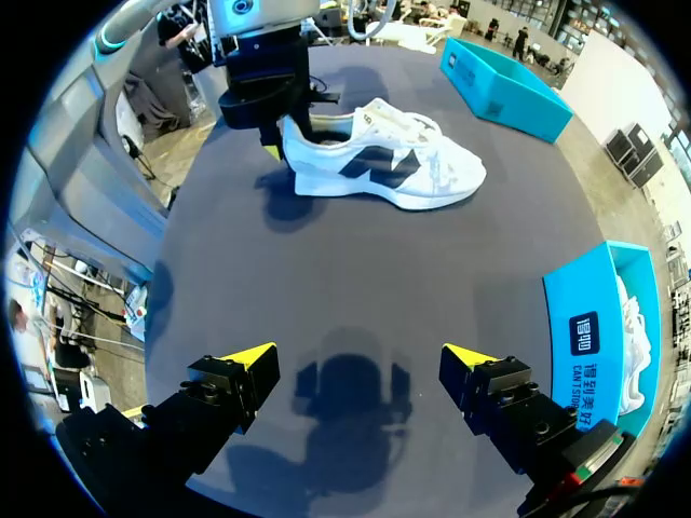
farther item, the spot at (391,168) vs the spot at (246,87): the spot at (391,168)
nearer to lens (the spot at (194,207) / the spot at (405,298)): the spot at (405,298)
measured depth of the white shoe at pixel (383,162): 10.0 inches
